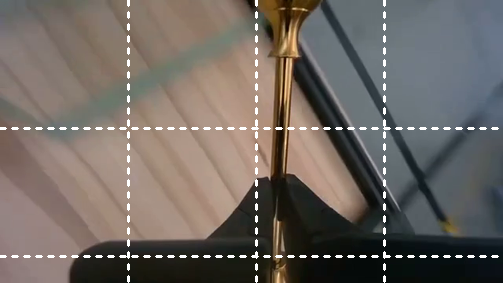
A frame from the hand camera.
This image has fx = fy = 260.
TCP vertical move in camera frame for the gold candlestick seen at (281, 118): Up
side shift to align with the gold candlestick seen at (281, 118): 1 mm to the right
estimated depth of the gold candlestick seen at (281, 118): 95 mm
